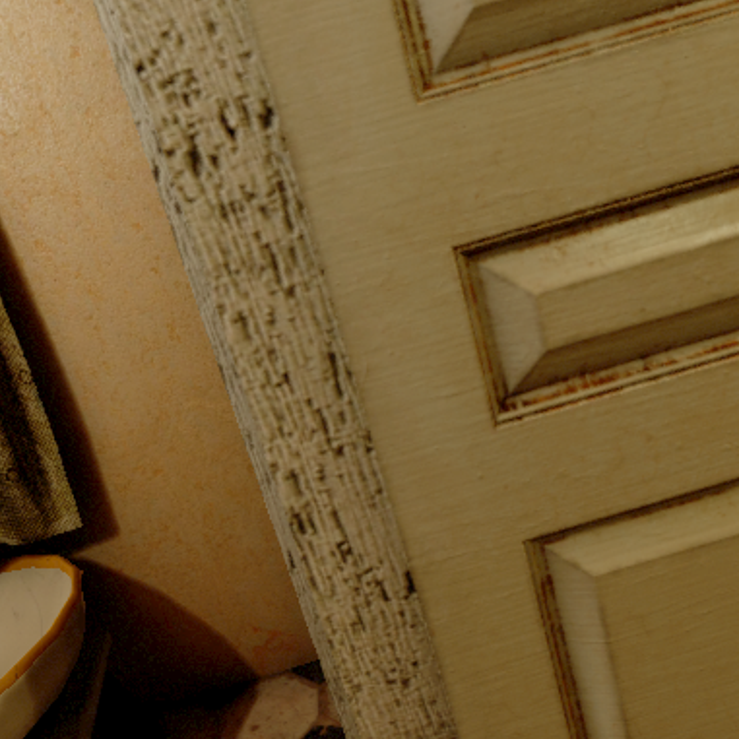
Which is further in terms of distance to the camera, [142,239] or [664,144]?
[142,239]

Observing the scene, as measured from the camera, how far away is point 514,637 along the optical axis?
80 cm

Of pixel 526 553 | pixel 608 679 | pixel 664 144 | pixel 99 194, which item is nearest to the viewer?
pixel 664 144

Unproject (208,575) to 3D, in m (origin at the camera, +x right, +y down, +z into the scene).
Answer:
(-0.44, 0.55, 1.70)

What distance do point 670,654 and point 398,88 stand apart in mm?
774

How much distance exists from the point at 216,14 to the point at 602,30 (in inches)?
15.8

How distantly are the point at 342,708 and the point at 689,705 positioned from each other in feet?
1.67

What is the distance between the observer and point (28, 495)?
149 cm

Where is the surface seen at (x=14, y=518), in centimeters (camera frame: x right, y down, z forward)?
(-85, 35, 149)

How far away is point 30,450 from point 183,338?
44cm

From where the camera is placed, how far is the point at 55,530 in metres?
1.53

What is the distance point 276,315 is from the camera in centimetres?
70

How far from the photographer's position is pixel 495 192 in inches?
25.6

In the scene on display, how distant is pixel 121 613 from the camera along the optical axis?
170 centimetres

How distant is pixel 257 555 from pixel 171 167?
127cm

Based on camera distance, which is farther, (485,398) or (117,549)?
(117,549)

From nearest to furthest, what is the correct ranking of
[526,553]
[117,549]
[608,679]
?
[526,553]
[608,679]
[117,549]

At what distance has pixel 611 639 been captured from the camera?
815 mm

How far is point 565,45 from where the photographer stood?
64cm

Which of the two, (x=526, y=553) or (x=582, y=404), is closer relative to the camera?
(x=582, y=404)

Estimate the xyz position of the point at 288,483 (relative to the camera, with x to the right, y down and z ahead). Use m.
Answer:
(-0.10, 0.14, 0.75)

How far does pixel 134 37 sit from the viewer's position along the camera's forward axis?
607 millimetres

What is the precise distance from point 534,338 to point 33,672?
1130 mm
